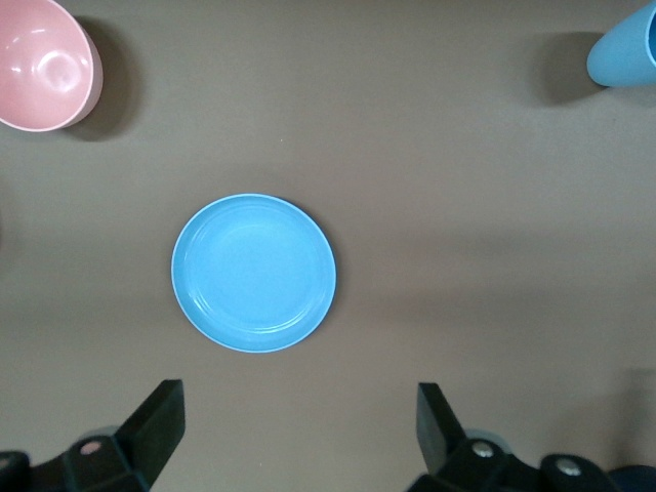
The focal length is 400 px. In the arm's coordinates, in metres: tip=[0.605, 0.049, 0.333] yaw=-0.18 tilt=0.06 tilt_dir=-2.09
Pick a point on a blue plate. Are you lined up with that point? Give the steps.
Blue plate: at (253, 276)
Going straight down, the gripper lands at: (324, 250)
Error right in the image ≈ -0.090 m
Error up in the image ≈ -0.035 m
Image right, in the arm's axes = (cos(yaw), sin(yaw)) = (cos(-0.18), sin(-0.18)) = (0.984, -0.179)
Image up, in the arm's axes = (-sin(yaw), cos(yaw)) = (0.179, 0.984)
Move = error right * image right + error up * image up = -0.090 * (0.984, -0.179) + (-0.035) * (0.179, 0.984) = (-0.095, -0.018) m
New position = tip + move = (0.605, 0.049) + (-0.095, -0.018) = (0.510, 0.031) m
Length of the move = sqrt((-0.095)^2 + (-0.018)^2) = 0.097 m
Lined up (within 0.02 m)? 0.097 >= 0.02, so no
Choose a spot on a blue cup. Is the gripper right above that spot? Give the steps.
Blue cup: at (620, 60)
Going straight down, the gripper lands at: (324, 250)
Error right in the image ≈ 0.298 m
Error up in the image ≈ 0.199 m
Image right, in the arm's axes = (cos(yaw), sin(yaw)) = (cos(-0.18), sin(-0.18)) = (0.984, -0.179)
Image up, in the arm's axes = (-sin(yaw), cos(yaw)) = (0.179, 0.984)
Move = error right * image right + error up * image up = 0.298 * (0.984, -0.179) + 0.199 * (0.179, 0.984) = (0.329, 0.142) m
New position = tip + move = (0.605, 0.049) + (0.329, 0.142) = (0.934, 0.191) m
Length of the move = sqrt(0.329^2 + 0.142^2) = 0.358 m
Lined up (within 0.02 m)? 0.358 >= 0.02, so no
